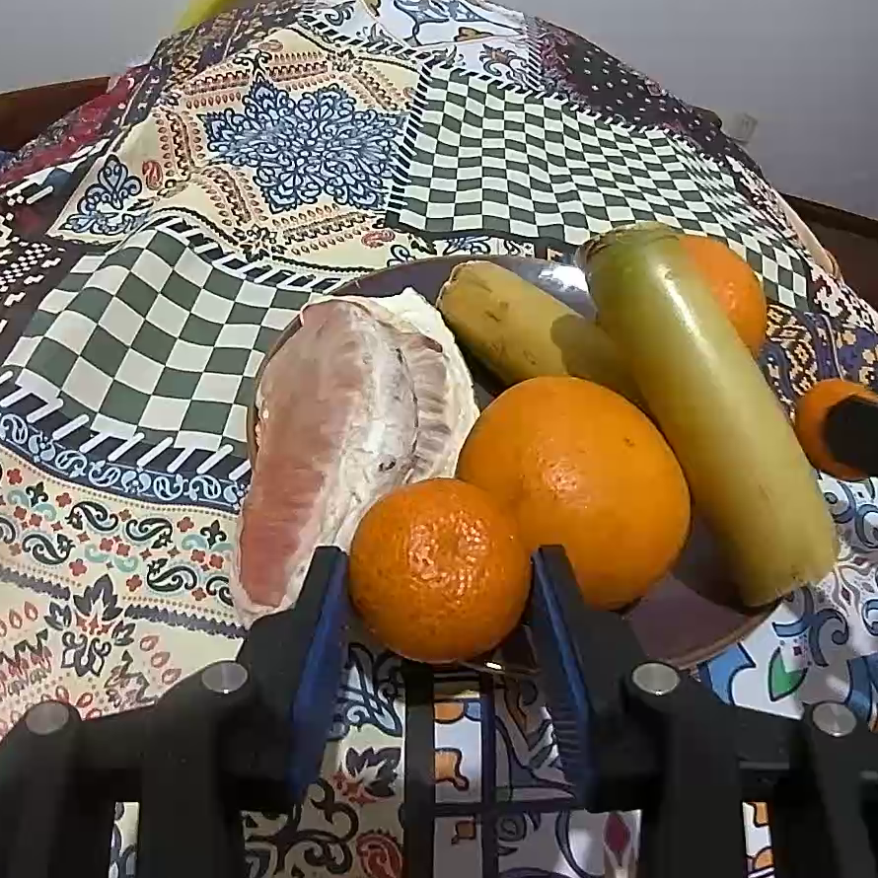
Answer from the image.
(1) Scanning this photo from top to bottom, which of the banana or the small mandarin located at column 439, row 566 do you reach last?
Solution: The small mandarin
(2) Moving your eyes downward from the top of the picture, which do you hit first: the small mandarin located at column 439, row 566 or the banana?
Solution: The banana
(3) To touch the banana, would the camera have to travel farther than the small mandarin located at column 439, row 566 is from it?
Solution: Yes
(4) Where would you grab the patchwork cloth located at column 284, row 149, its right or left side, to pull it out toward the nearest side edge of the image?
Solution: Left
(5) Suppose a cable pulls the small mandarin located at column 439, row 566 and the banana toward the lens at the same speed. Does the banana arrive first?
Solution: No
